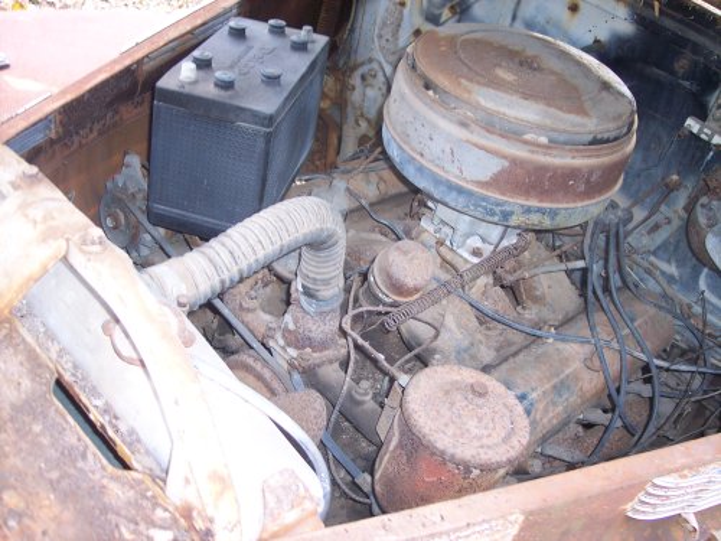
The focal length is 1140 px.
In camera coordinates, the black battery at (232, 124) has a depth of 136.3 cm.
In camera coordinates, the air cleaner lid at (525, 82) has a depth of 133.6 cm.
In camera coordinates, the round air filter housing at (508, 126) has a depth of 129.2 cm.
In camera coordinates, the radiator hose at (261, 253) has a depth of 123.5 cm.
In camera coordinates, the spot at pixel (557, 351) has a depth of 149.0 cm.
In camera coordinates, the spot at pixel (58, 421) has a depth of 103.7 cm.
